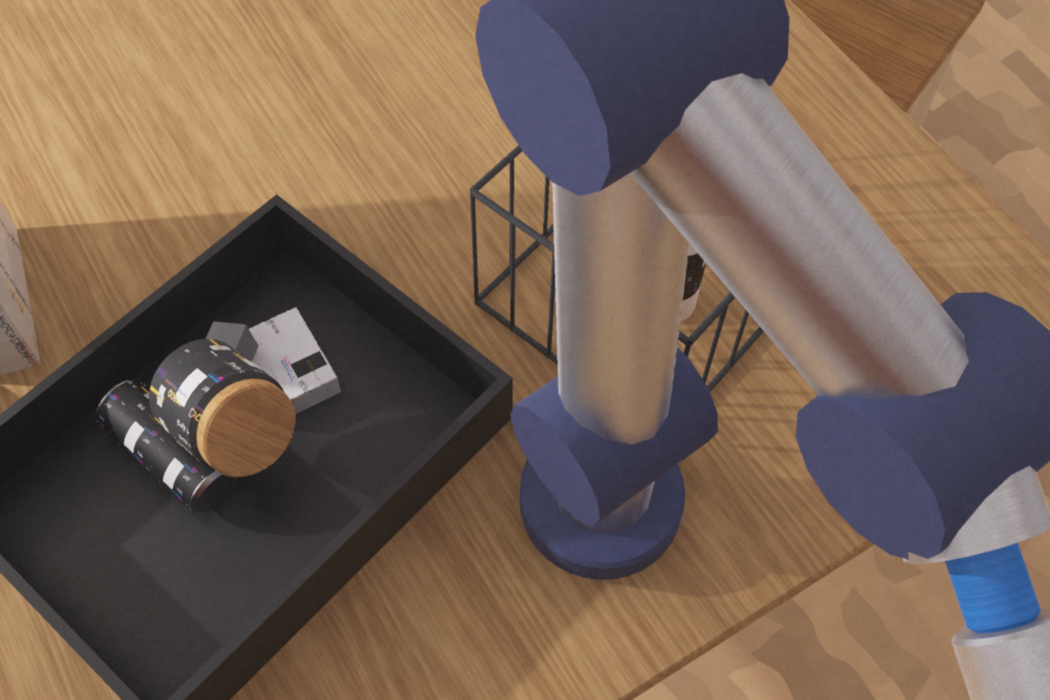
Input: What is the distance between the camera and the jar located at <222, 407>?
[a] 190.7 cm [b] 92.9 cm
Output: b
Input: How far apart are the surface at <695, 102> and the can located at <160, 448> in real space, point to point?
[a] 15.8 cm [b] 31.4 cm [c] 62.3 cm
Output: c
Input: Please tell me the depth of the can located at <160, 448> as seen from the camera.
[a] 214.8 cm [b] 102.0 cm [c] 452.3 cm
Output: b
